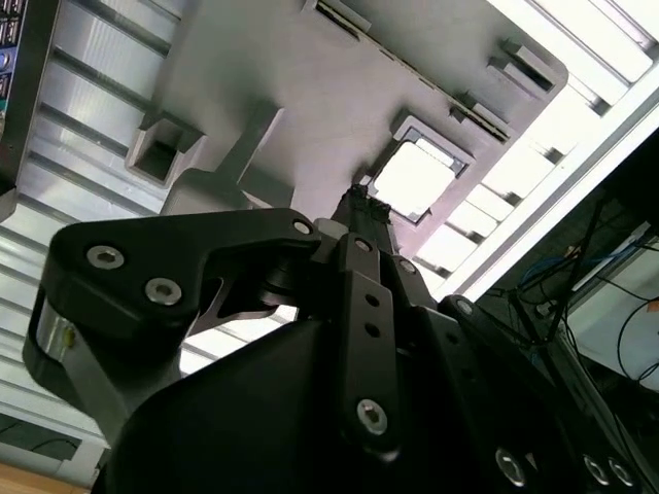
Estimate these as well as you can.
depth reading for the cpu at column 412, row 178 (inches) ... 10.7
the spot at column 496, row 472 camera range (inches) ... 2.5
range delta the spot at column 601, row 400 minus the spot at column 539, row 20 (inches) ... 33.0
depth reading for the spot at column 147, row 140 (inches) ... 9.8
real distance the spot at column 601, row 400 to the cpu at column 412, row 178 (inches) ... 45.1
farther object (the spot at column 119, row 369 | the spot at column 653, row 277) ... spot at column 653, row 277
the spot at column 338, row 387 observed depth (inches) ... 2.6
